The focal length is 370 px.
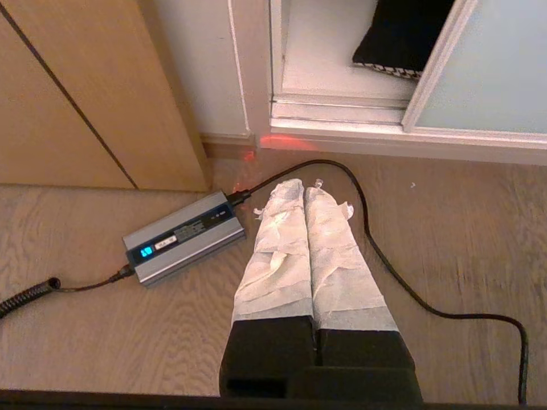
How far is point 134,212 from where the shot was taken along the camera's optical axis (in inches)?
32.45

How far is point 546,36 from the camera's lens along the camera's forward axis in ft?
1.900

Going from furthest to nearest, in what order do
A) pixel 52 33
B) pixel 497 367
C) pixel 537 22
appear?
pixel 497 367, pixel 537 22, pixel 52 33

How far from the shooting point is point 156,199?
2.748 feet

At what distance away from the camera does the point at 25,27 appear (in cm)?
43.9

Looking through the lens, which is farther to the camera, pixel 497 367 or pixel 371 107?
pixel 371 107

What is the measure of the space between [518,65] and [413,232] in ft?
1.155

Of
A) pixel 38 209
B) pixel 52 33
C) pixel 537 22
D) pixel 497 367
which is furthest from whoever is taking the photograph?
pixel 38 209

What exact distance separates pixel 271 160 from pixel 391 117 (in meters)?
0.283

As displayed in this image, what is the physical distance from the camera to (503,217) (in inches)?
31.49

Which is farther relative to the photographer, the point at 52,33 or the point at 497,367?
the point at 497,367

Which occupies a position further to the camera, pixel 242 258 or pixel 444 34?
pixel 242 258

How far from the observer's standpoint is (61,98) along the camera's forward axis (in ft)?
1.811

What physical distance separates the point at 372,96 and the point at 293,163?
9.24 inches

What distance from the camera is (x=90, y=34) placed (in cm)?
44.4

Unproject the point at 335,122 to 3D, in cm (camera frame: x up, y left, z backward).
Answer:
(18.3, -13.6, -82.5)

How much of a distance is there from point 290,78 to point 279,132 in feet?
0.456

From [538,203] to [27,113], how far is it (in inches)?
39.72

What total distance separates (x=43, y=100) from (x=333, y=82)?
0.592 metres

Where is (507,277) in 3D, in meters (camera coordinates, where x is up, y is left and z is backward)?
(-0.145, -0.467, -0.745)

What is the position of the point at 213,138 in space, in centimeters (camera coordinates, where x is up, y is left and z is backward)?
(15.2, 13.7, -83.7)

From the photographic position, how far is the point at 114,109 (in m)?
0.573

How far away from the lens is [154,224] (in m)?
0.752
